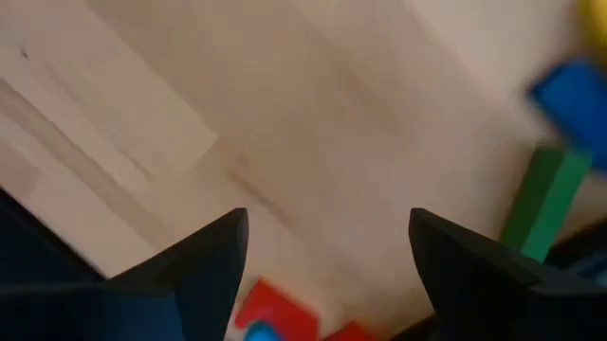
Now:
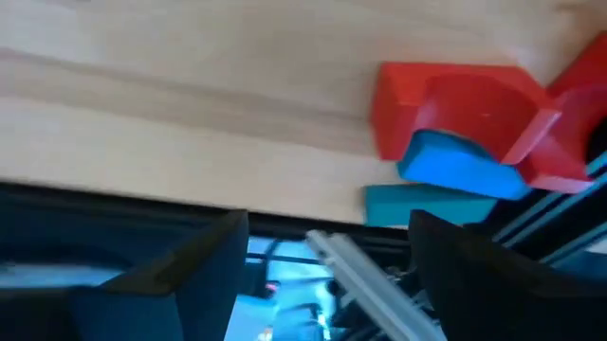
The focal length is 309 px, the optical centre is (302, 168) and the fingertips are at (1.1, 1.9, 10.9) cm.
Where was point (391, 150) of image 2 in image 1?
[239, 322]
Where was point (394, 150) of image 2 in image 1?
[241, 323]
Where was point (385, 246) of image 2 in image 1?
out of view
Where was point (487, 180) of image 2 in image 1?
out of view
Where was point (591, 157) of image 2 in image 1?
out of view
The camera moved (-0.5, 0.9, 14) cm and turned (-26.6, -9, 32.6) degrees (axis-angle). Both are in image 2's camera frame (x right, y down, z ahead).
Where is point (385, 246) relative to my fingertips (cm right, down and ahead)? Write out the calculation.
In image 1: out of view, so can't triangulate
Estimated depth ~ 21.6 cm
Right of the camera = (x - centre x) * depth / focal length = (385 - 302) * 21.6 / 309 = 5.8 cm
Down from the camera = (y - centre y) * depth / focal length = (246 - 168) * 21.6 / 309 = 5.5 cm
Offset = (right, down, depth) - fingertips = (5.8, 5.5, 21.6) - (1.1, 1.9, 10.9) = (4.7, 3.6, 10.7) cm
Between the fingers? no
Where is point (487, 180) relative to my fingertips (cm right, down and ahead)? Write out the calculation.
In image 1: out of view, so can't triangulate
Estimated depth ~ 15.3 cm
Right of the camera = (x - centre x) * depth / focal length = (487 - 302) * 15.3 / 309 = 9.2 cm
Down from the camera = (y - centre y) * depth / focal length = (180 - 168) * 15.3 / 309 = 0.6 cm
Offset = (right, down, depth) - fingertips = (9.2, 0.6, 15.3) - (1.1, 1.9, 10.9) = (8.1, -1.3, 4.4) cm
Between the fingers? no
